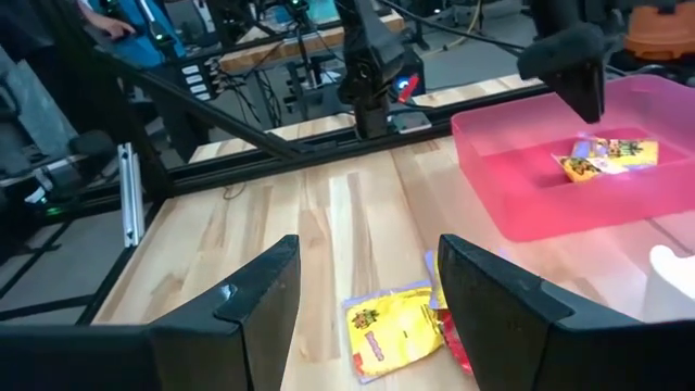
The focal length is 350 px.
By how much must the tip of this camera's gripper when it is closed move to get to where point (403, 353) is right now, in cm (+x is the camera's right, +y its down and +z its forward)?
(3.5, 10.6, 16.6)

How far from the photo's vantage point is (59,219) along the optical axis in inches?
23.72

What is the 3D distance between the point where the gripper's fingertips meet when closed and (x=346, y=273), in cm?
26.4

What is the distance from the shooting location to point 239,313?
0.061 m

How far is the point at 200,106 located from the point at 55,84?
9.706 feet

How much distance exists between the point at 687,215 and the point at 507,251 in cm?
17.1

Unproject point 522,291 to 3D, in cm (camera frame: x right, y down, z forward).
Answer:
(3.6, 2.0, 7.2)

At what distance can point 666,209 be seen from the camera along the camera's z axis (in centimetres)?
33.2

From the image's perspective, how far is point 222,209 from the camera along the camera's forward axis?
521mm

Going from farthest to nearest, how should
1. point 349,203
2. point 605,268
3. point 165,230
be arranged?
point 165,230 → point 349,203 → point 605,268

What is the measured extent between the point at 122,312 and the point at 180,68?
58.28 inches

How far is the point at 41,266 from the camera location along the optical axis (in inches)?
79.33

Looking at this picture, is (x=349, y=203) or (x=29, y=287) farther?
(x=29, y=287)

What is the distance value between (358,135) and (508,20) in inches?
157.99

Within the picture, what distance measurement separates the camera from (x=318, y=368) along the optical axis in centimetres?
28.7

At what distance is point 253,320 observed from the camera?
6.3cm

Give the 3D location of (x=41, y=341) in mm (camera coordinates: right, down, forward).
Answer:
(-30, 15, 34)

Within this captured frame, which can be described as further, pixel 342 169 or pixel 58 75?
pixel 58 75

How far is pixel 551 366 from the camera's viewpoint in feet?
0.204

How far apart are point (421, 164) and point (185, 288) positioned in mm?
342

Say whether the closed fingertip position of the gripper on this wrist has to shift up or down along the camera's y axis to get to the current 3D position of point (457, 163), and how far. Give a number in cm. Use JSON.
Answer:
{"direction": "up", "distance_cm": 6.1}

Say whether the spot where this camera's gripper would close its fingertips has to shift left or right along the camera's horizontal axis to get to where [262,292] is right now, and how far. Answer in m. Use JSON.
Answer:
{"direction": "left", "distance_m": 0.027}

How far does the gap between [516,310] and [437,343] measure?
0.227 metres

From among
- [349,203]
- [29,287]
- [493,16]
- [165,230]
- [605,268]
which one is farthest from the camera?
[493,16]

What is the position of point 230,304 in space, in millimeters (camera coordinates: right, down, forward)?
(-21, 20, 64)

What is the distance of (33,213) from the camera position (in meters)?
0.592

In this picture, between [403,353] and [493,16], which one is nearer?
[403,353]
